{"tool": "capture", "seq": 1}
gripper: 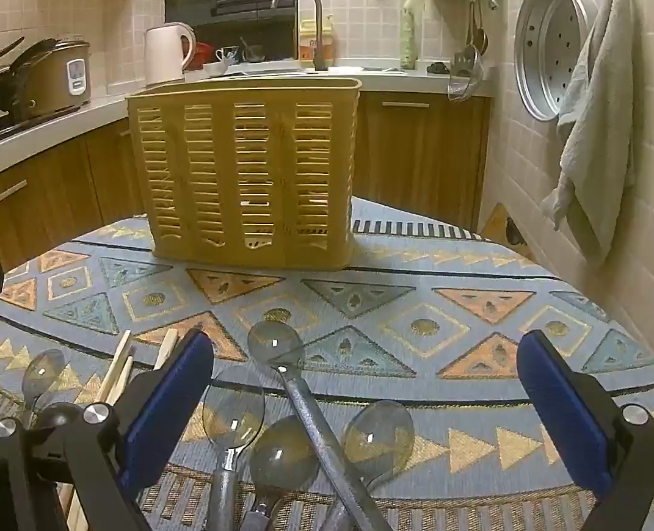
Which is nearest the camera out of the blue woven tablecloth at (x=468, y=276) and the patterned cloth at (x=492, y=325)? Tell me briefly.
The patterned cloth, by the look of it.
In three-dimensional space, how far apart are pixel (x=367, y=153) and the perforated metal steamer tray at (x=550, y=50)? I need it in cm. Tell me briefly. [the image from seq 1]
Around 66.9 cm, point to point.
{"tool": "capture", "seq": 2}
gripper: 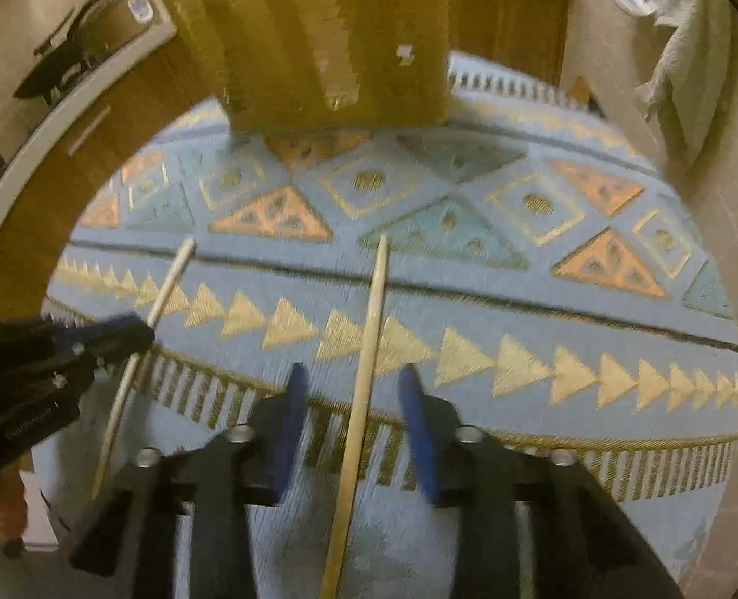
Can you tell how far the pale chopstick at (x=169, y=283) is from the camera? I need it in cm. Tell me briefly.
17.4 cm from the camera.
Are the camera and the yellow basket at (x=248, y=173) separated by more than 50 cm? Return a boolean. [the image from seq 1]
false
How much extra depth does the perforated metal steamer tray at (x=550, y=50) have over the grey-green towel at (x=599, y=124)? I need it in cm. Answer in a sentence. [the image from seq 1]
The gap is 19.3 cm.
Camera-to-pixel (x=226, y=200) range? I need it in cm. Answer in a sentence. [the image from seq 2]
The camera is 19.4 cm from pixel (x=226, y=200).
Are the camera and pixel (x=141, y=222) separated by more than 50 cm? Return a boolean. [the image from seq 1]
false
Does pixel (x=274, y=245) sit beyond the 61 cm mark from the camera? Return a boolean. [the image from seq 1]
false
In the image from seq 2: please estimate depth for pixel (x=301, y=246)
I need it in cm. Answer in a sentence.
The depth is 17.0 cm.
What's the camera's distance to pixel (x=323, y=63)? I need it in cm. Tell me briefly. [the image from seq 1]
Somewhere near 137.7 cm.
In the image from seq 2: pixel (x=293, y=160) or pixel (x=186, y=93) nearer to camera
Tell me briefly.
Closer: pixel (x=293, y=160)
